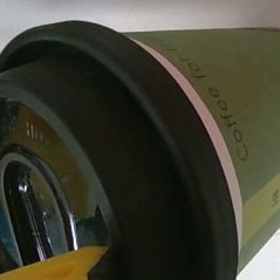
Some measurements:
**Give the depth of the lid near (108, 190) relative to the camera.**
~84 millimetres

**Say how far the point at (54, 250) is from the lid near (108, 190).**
~40 millimetres

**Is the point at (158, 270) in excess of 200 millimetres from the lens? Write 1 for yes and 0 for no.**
0

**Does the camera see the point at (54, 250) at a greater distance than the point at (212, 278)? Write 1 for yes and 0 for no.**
1

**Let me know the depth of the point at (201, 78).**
~101 millimetres

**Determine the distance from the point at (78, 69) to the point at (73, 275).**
~40 millimetres

